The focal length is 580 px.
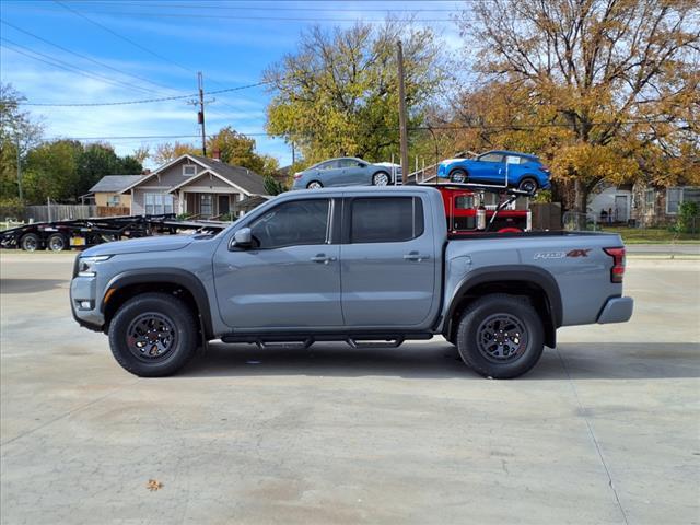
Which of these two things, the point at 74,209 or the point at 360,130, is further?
the point at 74,209

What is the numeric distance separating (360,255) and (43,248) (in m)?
24.6

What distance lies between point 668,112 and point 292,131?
76.4 feet

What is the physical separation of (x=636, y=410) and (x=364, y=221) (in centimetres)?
301

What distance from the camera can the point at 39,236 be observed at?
1019 inches

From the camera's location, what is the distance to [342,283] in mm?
5824

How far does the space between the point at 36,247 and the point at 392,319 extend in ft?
81.6

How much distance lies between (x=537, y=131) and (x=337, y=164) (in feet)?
60.2

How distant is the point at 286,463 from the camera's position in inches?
156

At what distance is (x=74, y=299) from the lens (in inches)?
236

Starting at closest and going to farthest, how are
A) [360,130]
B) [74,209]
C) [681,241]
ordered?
[681,241] → [360,130] → [74,209]

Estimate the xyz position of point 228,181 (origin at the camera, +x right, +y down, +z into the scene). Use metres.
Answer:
(-9.16, -6.12, 43.81)

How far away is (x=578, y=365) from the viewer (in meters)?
6.50

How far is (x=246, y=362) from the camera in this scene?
6.70 m

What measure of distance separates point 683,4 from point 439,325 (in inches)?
1209

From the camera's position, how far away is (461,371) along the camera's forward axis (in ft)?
20.5

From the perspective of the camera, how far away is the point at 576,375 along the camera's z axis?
6.09m

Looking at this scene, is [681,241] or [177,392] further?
[681,241]

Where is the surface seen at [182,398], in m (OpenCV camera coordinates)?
(-1.54, 1.25, 5.35)

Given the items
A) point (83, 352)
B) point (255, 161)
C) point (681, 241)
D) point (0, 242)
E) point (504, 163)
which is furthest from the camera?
point (255, 161)

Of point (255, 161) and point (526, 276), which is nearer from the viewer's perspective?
point (526, 276)

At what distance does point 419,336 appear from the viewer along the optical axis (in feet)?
19.5

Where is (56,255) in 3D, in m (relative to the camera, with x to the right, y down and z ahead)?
(-11.74, -0.28, 23.31)
